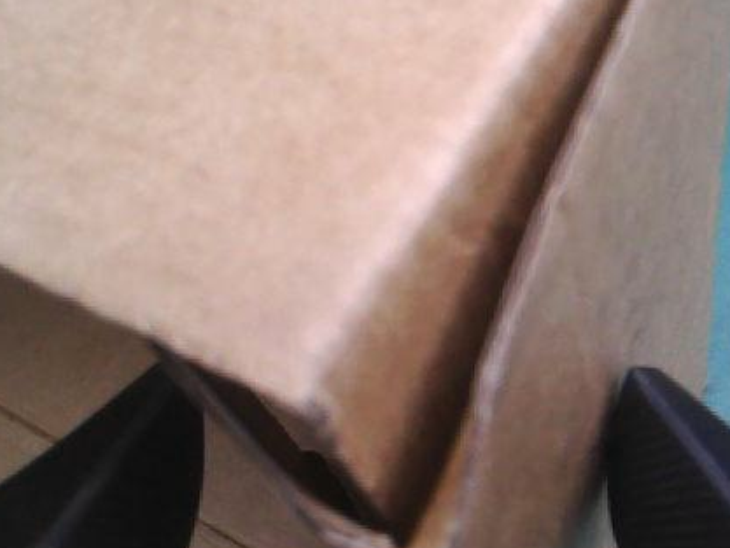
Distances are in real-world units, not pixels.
[request] Kindly provide the distance between the spot at x=723, y=461 and the spot at x=258, y=163.
[reply] roughly 6.0 centimeters
[request] Can you measure the spot at x=219, y=345 to the spot at x=242, y=30?
[reply] Roughly 3.0 centimeters in a straight line.
[request] How far does the spot at x=723, y=461 lie from the point of view of this shot?
[reply] It's roughly 9.3 centimeters from the lens.
[request] Tell me how far into the scene the spot at x=258, y=163 sits, measured from the camera.
[reply] It's 6.9 centimeters away.
